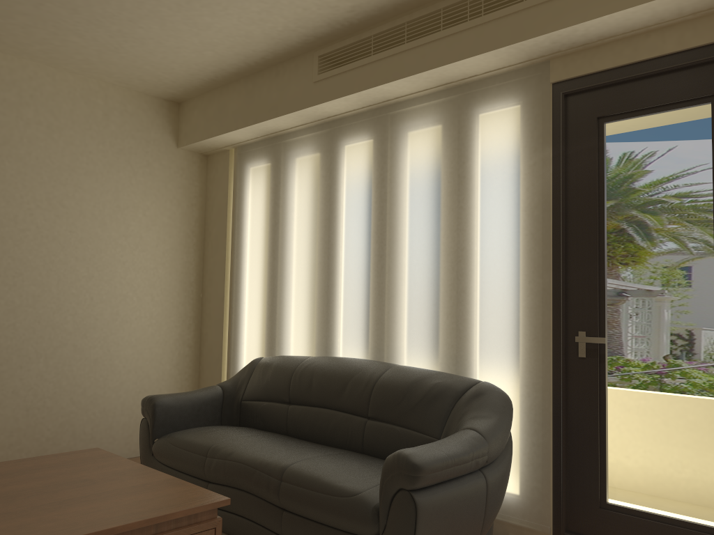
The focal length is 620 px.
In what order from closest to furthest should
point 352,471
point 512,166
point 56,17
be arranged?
point 352,471
point 512,166
point 56,17

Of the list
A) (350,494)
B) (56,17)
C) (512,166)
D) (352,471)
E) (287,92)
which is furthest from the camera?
(287,92)

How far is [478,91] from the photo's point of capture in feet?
11.9

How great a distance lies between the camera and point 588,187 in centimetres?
317

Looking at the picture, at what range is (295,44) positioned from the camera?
13.6 feet

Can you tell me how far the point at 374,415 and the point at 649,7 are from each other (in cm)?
242

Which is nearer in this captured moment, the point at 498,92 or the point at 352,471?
the point at 352,471

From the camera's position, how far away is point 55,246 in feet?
15.2

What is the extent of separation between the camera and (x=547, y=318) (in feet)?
10.6

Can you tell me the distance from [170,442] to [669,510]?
273cm

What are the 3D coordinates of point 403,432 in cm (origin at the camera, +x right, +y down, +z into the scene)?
(25, 88, 328)

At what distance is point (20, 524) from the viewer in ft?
6.87

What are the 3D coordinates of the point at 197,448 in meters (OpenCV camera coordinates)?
(-0.92, 1.04, 3.56)

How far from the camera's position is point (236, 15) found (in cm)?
376

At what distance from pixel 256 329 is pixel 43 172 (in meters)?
1.97

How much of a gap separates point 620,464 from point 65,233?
159 inches

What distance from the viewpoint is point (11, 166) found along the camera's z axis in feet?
14.5

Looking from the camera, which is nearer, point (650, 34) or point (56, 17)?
point (650, 34)

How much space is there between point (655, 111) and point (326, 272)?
2318mm

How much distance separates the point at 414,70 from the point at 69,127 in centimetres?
277

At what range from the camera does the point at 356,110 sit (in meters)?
4.23

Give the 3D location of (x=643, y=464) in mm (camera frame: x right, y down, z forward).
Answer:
(1358, 935, 2934)

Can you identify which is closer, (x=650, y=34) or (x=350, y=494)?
(x=350, y=494)
